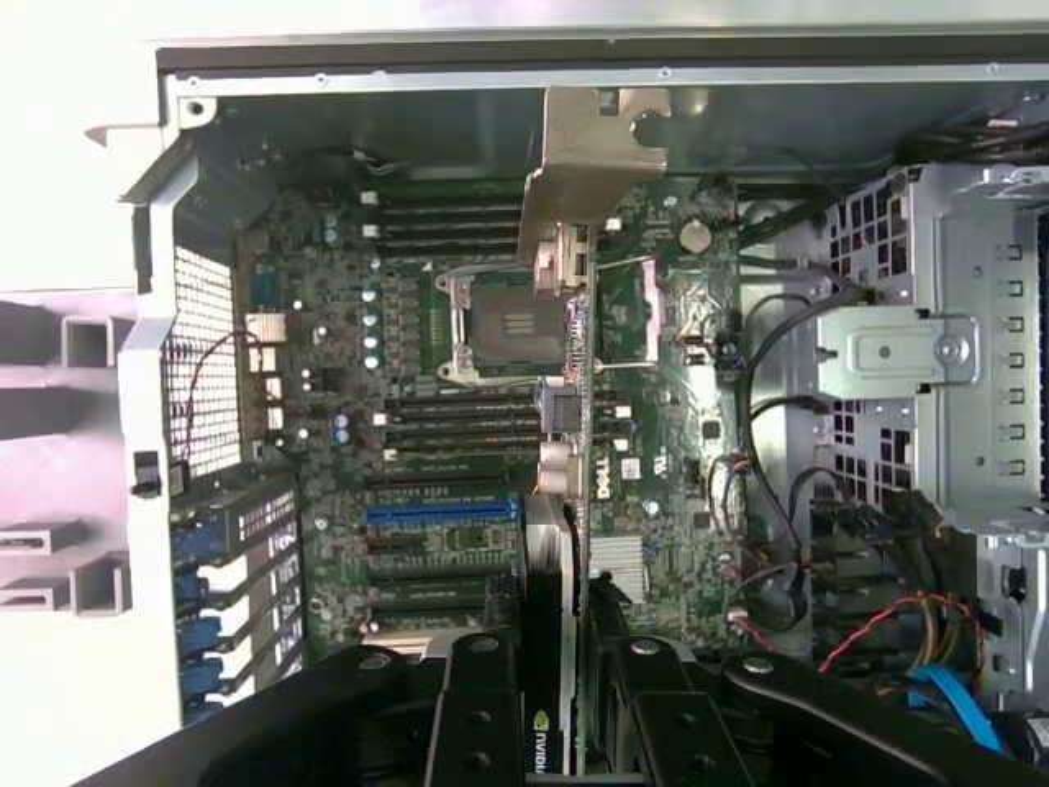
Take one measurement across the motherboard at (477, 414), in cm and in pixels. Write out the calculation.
Physical span ≈ 29.7 cm
Edges: (255, 422), (732, 405)
Span in pixels = √((732 − 255)² + (422 − 405)²) = 477 px
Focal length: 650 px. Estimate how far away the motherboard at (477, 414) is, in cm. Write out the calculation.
Depth = focal length × physical span ÷ span in pixels = 650 × 29.7 ÷ 477 = 40.5 cm
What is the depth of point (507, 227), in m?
0.402
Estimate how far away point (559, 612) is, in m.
0.133
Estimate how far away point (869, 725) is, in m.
0.083
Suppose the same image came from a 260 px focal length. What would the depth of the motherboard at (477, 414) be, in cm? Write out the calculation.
Depth = focal length × physical span ÷ span in pixels = 260 × 29.7 ÷ 477 = 16.2 cm
